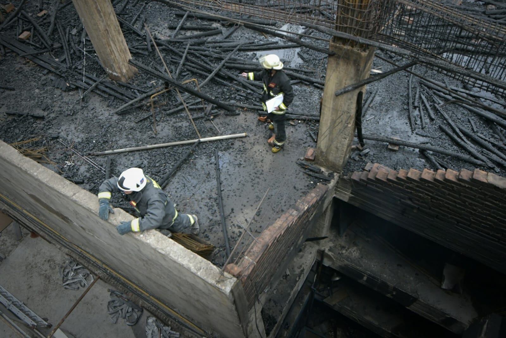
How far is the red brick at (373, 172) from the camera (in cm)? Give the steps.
Edges: (376, 163), (370, 180)
True size ≈ 36.9 cm
Size in the image = √((376 − 370)² + (180 − 163)²) = 18 px
Focal length ≈ 350 px
Distance from the camera = focal length × true size ÷ size in the image = 350 × 36.9 ÷ 18 = 717.5 cm
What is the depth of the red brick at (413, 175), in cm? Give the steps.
Edges: (407, 173), (420, 176)
True size ≈ 25.5 cm
Size in the image = √((420 − 407)² + (176 − 173)²) = 13 px
Distance from the camera = focal length × true size ÷ size in the image = 350 × 25.5 ÷ 13 = 686.5 cm
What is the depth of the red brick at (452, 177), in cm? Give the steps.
Edges: (451, 169), (451, 183)
True size ≈ 24.5 cm
Size in the image = 183 − 169 = 14 px
Distance from the camera = focal length × true size ÷ size in the image = 350 × 24.5 ÷ 14 = 612.5 cm
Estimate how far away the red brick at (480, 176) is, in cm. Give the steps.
Edges: (472, 176), (487, 176)
True size ≈ 25.6 cm
Size in the image = 487 − 472 = 15 px
Distance from the camera = focal length × true size ÷ size in the image = 350 × 25.6 ÷ 15 = 597.3 cm
